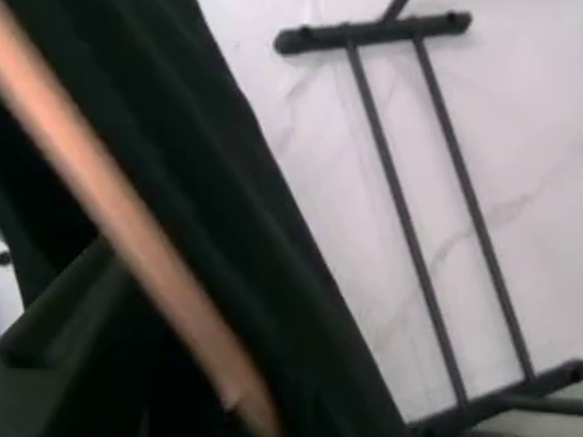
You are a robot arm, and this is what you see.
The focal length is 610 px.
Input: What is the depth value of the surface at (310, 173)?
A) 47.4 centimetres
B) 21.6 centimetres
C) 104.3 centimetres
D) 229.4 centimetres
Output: C) 104.3 centimetres
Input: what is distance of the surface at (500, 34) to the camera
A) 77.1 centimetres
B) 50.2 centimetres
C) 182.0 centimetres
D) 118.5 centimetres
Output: D) 118.5 centimetres
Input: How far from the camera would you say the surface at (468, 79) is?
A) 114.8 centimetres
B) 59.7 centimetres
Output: A) 114.8 centimetres
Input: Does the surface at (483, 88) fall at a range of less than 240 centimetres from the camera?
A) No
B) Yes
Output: B) Yes
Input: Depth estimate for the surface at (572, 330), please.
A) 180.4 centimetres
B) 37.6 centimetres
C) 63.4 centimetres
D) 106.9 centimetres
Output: D) 106.9 centimetres
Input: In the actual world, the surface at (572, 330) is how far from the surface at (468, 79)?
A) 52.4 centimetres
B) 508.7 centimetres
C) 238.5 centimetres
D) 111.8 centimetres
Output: A) 52.4 centimetres
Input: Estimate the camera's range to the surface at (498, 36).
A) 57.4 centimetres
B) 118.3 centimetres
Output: B) 118.3 centimetres
